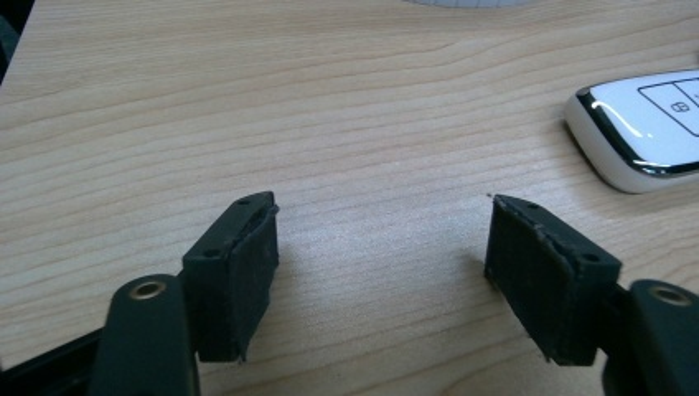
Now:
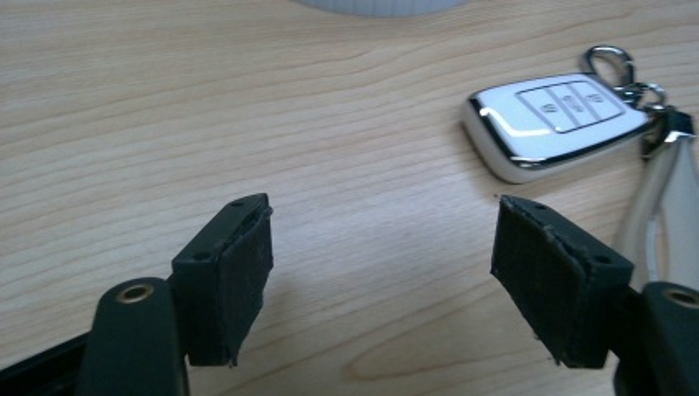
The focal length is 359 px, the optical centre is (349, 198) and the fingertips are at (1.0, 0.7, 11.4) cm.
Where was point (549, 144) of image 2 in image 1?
[681, 148]
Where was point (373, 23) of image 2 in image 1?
[456, 14]
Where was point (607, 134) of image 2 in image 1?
out of view
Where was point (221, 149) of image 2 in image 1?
[300, 140]
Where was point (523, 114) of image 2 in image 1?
[648, 113]
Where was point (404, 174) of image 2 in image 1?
[499, 176]
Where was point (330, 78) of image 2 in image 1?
[413, 70]
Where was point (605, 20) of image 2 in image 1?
out of view
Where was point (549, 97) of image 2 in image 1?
[680, 94]
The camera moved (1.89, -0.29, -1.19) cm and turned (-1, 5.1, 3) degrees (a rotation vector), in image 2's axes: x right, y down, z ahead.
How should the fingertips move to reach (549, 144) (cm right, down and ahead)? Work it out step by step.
Match in image 1: (681, 148)
Lens distortion: small
Corrected for the turn = (681, 148) rotated by (1, -5.1, -3) degrees = (624, 130)
Disparity in x = 624 - 549 = 75 px
Pixels from centre = 624 - 349 = 275 px
Depth = (focal length * move right - pixels from centre * move ahead) / disparity = (359 * 1.89 - 275 * (-1.19)) / 75 = (678.51 - (-327.25)) / 75 = 1005.76 / 75 = 13.4 cm
Right of the camera = (x - centre x) * depth / focal length = (549 - 349) * 13.4 / 359 = 7.5 cm
Down from the camera = (y - centre y) * depth / focal length = (144 - 198) * 13.4 / 359 = -2.0 cm
Offset = (right, down, depth) - fingertips = (7.5, -2.0, 13.4) - (1.0, 0.7, 11.4) = (6.5, -2.7, 2.0) cm
Between the fingers? no
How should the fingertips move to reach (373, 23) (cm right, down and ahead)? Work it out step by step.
Match in image 1: (456, 14)
Lens distortion: small
Corrected for the turn = (456, 14) rotated by (1, -5.1, -3) degrees = (413, 6)
Disparity in x = 413 - 373 = 40 px
Pixels from centre = 413 - 349 = 64 px
Depth = (focal length * move right - pixels from centre * move ahead) / disparity = (359 * 1.89 - 64 * (-1.19)) / 40 = (678.51 - (-76.16)) / 40 = 754.67 / 40 = 18.9 cm
Right of the camera = (x - centre x) * depth / focal length = (373 - 349) * 18.9 / 359 = 1.3 cm
Down from the camera = (y - centre y) * depth / focal length = (23 - 198) * 18.9 / 359 = -9.2 cm
Offset = (right, down, depth) - fingertips = (1.3, -9.2, 18.9) - (1.0, 0.7, 11.4) = (0.3, -9.9, 7.5) cm
Between the fingers? no
